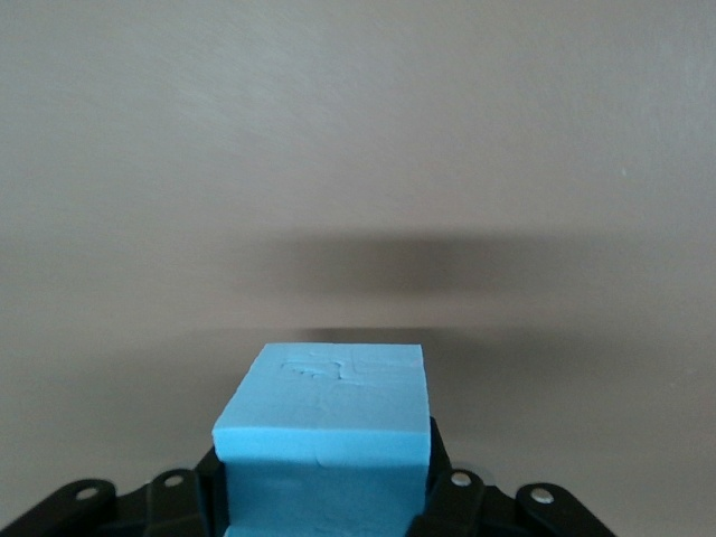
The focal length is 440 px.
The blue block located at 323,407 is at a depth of 5.1 inches.
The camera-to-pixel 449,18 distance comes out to 7.2 inches.
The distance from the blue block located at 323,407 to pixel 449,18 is 6.5 inches.
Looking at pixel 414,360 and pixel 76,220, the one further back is pixel 76,220.
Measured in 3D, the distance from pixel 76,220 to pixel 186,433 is 4.8 inches.
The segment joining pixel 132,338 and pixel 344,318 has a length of 4.2 inches.
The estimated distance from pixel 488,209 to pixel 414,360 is 3.6 inches.
